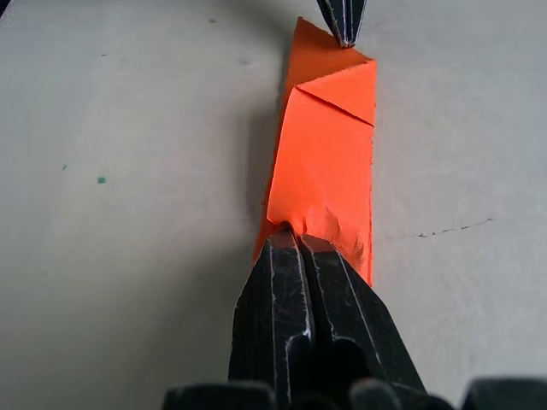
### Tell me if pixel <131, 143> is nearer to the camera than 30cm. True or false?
True

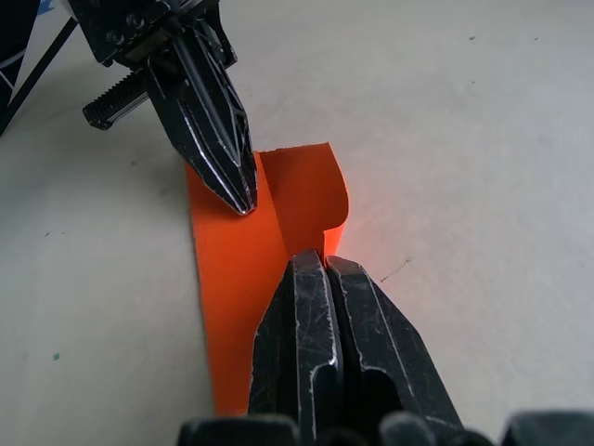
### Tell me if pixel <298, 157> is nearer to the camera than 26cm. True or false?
True

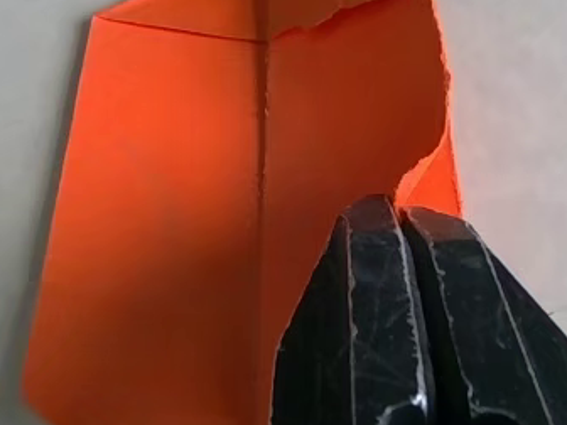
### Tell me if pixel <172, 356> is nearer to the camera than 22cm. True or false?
True

